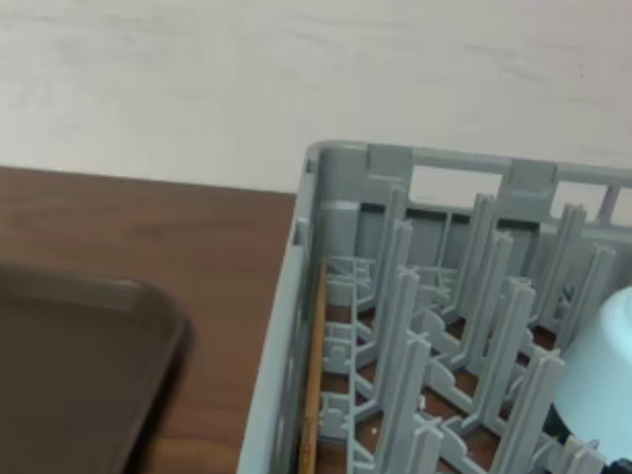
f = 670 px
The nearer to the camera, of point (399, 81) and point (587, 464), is point (587, 464).
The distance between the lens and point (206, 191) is 61 cm.
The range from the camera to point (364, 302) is 44 cm.
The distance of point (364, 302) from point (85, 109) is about 33 cm.
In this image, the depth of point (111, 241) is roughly 51 cm.
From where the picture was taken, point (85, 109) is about 59 cm away.
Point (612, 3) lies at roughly 55 cm from the camera.
